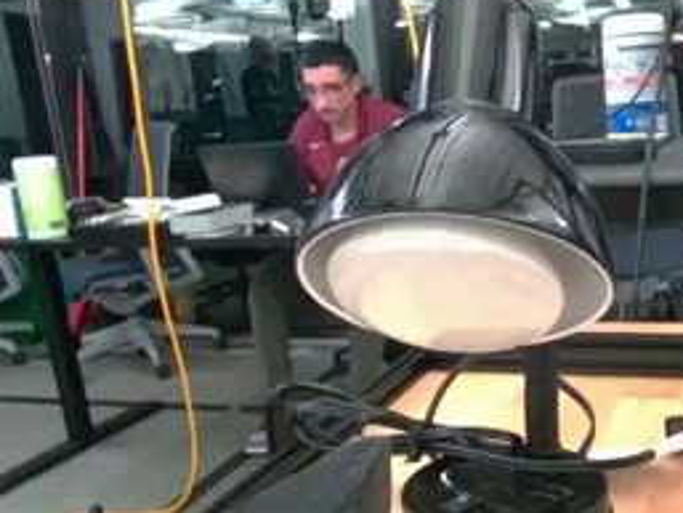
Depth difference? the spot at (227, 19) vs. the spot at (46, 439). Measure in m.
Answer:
Measured from the camera, the spot at (227, 19) sits behind the spot at (46, 439) by 0.79 metres.
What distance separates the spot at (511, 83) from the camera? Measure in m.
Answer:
In this image, the depth of the spot at (511, 83) is roughly 0.39 metres.
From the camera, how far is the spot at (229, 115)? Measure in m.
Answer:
The distance from the camera to the spot at (229, 115) comes out to 4.03 metres.
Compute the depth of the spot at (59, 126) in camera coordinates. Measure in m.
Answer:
The photo places the spot at (59, 126) at a depth of 4.02 metres.
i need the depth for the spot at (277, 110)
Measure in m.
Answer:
The spot at (277, 110) lies at roughly 3.96 metres from the camera.
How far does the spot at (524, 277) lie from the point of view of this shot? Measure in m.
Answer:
The spot at (524, 277) appears at a camera distance of 0.34 metres.
